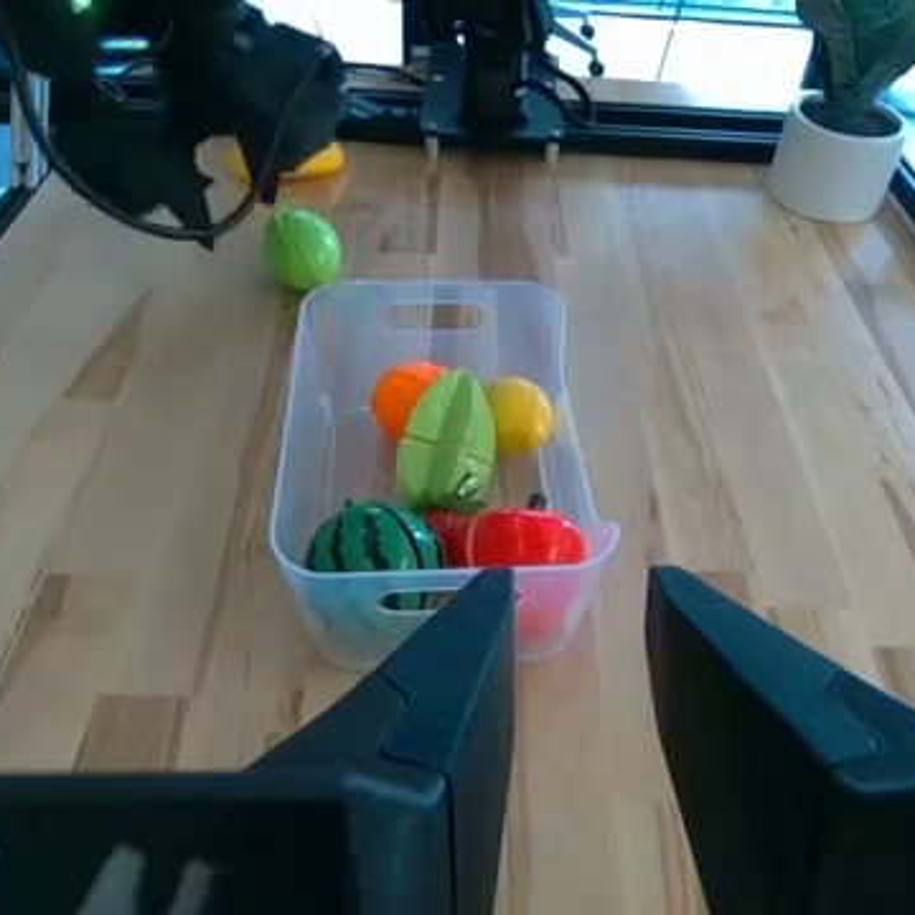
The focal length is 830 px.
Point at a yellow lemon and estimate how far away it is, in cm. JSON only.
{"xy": [524, 415], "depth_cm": 41.4}
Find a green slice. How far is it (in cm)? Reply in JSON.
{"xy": [443, 448], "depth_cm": 38.3}
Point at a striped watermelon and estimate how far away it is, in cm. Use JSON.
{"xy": [377, 537], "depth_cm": 34.6}
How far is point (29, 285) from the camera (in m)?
0.52
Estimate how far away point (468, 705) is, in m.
0.07
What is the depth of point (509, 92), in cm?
71.7
